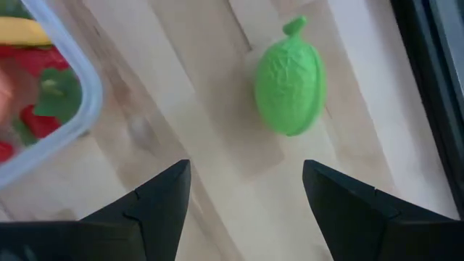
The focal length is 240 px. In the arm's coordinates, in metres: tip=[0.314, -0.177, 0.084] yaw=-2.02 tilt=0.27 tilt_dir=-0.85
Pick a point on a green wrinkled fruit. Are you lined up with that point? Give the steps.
Green wrinkled fruit: pixel (288, 88)
Spot straight below the gripper: (232, 140)
Offset right in the image: about 0.032 m
Offset up in the image: about 0.041 m
Image right, in the arm's axes = (cos(yaw), sin(yaw)) = (cos(-2.02), sin(-2.02)) = (-0.434, -0.901)
Image up, in the arm's axes = (-sin(yaw), cos(yaw)) = (0.901, -0.434)
Move = offset right * image right + offset up * image up = 0.032 * (-0.434, -0.901) + 0.041 * (0.901, -0.434) = (0.023, -0.047) m
Target = tip + move = (0.314, -0.177) + (0.023, -0.047) = (0.337, -0.224) m
Distance to move = sqrt(0.023^2 + (-0.047)^2) = 0.052 m
Lined up (within 0.02 m)? 0.052 >= 0.02, so no
